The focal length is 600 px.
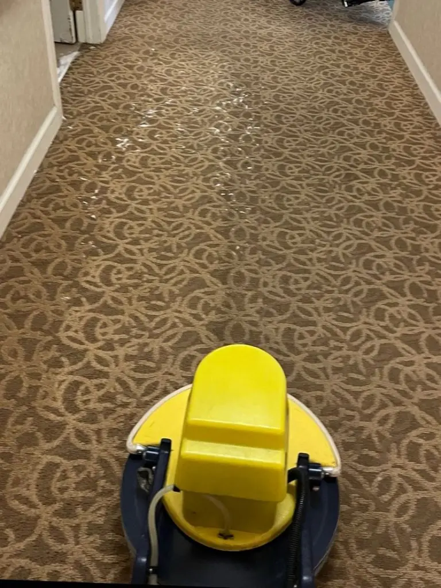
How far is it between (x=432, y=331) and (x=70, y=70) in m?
2.01

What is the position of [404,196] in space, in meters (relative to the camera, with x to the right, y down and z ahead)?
(0.63, -0.34, 2.08)

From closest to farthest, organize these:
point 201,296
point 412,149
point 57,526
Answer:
1. point 57,526
2. point 201,296
3. point 412,149

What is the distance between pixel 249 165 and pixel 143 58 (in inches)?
41.7

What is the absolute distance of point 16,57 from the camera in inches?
72.5

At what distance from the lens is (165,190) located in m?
2.04

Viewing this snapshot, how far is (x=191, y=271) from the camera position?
5.68 ft

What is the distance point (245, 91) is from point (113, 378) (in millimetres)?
1709

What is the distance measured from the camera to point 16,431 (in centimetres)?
129

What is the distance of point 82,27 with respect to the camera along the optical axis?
9.55ft

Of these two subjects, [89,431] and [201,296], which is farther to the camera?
[201,296]

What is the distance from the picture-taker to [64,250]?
1.77m

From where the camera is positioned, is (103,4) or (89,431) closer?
(89,431)

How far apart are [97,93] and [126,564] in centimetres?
202

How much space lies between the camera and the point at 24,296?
1.61 meters

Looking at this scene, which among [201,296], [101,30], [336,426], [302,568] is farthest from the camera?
[101,30]

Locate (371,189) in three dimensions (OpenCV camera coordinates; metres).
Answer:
(0.52, -0.36, 2.10)

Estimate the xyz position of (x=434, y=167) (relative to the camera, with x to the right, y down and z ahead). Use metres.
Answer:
(0.79, -0.47, 2.23)

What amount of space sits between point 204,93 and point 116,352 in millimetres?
1542

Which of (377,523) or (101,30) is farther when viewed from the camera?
(101,30)

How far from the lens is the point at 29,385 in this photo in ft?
4.56

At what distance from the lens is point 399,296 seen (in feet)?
5.54

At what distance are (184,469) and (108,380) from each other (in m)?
0.59
